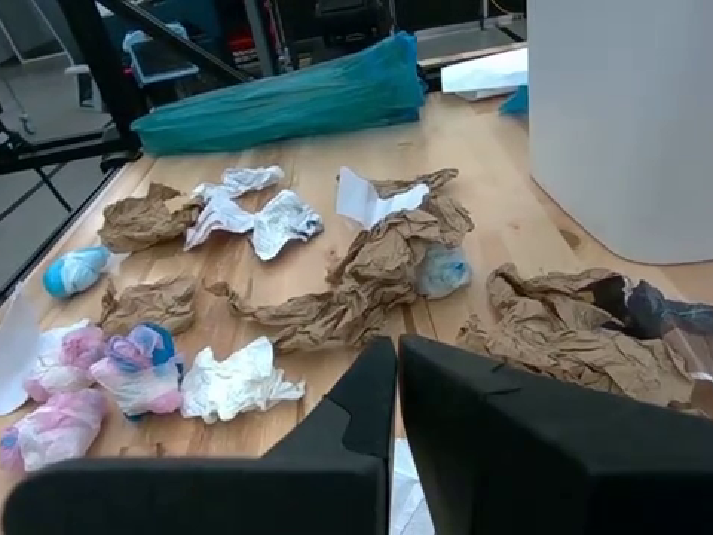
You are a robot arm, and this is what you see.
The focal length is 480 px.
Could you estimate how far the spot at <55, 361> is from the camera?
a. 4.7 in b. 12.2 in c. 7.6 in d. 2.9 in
b
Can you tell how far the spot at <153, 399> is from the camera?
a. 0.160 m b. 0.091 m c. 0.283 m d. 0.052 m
c
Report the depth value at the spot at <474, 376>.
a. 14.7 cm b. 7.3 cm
b
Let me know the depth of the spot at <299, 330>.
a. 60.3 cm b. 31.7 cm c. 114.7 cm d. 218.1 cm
b
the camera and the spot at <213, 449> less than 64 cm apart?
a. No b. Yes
b
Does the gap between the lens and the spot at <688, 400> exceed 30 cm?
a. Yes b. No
b
